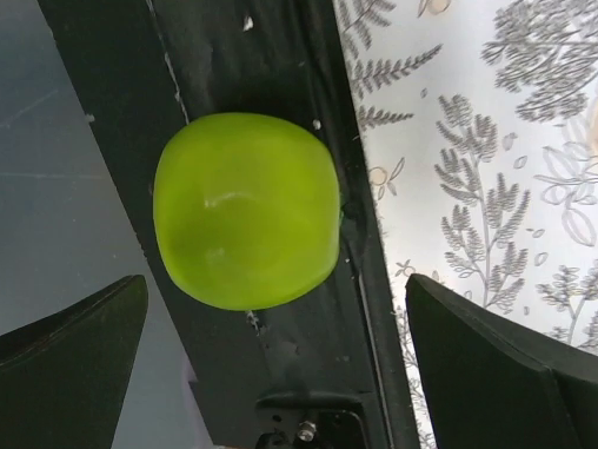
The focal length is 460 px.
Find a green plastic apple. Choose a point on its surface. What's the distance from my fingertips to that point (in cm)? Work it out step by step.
Where the fingertips would meet: pixel (275, 284), depth: about 14.9 cm
Green plastic apple: pixel (246, 184), depth: about 16.0 cm
Ahead = object depth - fingertip depth = 16.0 - 14.9 = 1.1 cm
Right of the fingertips: about -1.0 cm
Down from the fingertips: about -3.3 cm
Distance = sqrt(ahead^2 + right^2 + down^2) = sqrt(1.1^2 + (-1.0)^2 + (-3.3)^2) = 3.6 cm
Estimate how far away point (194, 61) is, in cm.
20.5
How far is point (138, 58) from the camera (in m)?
0.21
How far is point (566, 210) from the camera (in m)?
0.19
